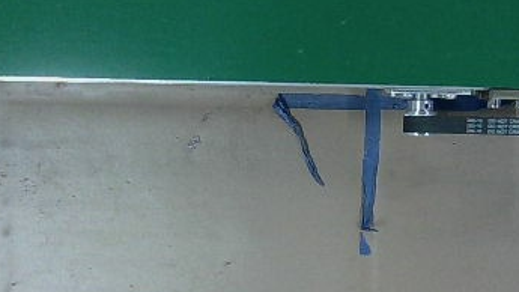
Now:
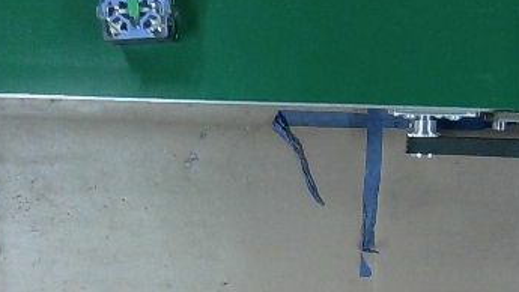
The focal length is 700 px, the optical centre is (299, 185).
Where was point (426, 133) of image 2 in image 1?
[423, 112]
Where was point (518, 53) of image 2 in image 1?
[511, 32]
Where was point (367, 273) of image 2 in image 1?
[367, 251]
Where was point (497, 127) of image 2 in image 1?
[492, 105]
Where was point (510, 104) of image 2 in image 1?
[505, 82]
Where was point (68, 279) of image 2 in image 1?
[75, 260]
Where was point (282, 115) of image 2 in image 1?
[282, 97]
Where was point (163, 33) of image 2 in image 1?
moved
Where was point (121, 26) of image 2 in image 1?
moved
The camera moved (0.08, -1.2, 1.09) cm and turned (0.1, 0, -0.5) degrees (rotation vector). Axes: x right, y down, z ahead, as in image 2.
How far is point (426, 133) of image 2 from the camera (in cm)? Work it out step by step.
In image 1: (423, 112)
Lens distortion: small
With the camera's turn undone = (423, 112) rotated by (-0.1, 0, 0.5) degrees = (424, 114)
Disparity in y = 114 - 133 = -19 px
Pixels from centre = 114 - 185 = -71 px
Depth = (focal length · move down - pixels from centre · move ahead) / disparity = (700 · (-1.2) - (-71) · 1.09) / (-19) = (-840 - (-77.39)) / (-19) = -762.61 / (-19) = 40.1 cm
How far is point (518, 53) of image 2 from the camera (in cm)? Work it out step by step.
In image 1: (511, 32)
Lens distortion: small
With the camera's turn undone = (511, 32) rotated by (-0.1, 0, 0.5) degrees = (512, 35)
Disparity in y = 35 - 53 = -18 px
Pixels from centre = 35 - 185 = -150 px
Depth = (focal length · move down - pixels from centre · move ahead) / disparity = (700 · (-1.2) - (-150) · 1.09) / (-18) = (-840 - (-163.5)) / (-18) = -676.5 / (-18) = 37.6 cm
